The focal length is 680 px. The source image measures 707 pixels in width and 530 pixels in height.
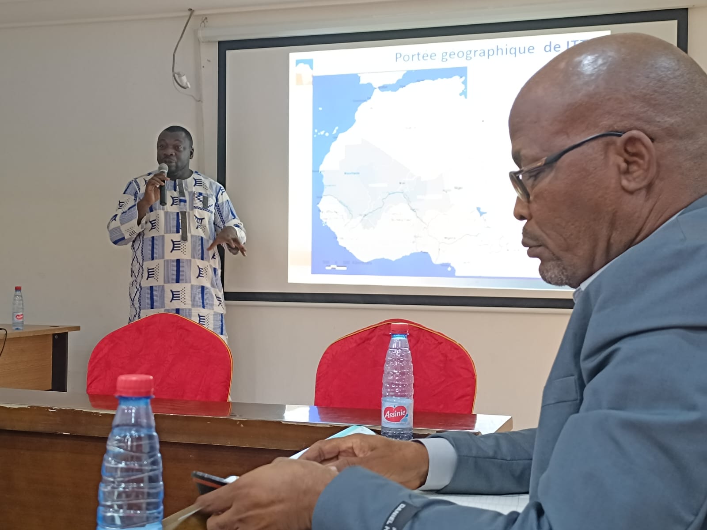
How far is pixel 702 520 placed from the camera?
1.88ft

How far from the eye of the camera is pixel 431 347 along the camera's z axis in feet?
5.91

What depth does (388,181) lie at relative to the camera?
378 centimetres

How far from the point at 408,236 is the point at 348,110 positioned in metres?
0.79

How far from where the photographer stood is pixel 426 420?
1526mm

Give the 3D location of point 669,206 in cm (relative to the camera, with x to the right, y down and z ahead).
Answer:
(35, -6, 74)

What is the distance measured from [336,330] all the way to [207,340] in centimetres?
193

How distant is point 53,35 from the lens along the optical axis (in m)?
4.25

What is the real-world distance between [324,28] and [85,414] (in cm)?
293

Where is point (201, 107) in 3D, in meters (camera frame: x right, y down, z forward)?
(-0.91, -0.94, 4.04)

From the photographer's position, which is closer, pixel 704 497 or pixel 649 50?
pixel 704 497

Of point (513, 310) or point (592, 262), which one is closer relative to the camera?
point (592, 262)

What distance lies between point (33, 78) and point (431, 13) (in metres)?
2.53

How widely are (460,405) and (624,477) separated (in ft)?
3.95

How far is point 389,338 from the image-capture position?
1.84m

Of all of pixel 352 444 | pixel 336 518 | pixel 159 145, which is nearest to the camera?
pixel 336 518

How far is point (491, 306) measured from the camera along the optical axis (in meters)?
3.66

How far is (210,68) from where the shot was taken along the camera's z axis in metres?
4.02

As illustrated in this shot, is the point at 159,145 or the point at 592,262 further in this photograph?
the point at 159,145

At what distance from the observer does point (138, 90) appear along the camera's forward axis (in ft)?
13.6

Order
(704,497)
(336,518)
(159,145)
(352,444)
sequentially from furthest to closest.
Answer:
(159,145) > (352,444) > (336,518) > (704,497)

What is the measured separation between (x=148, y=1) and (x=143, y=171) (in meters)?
0.99

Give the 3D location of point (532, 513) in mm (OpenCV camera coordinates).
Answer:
(169, 235, 641)
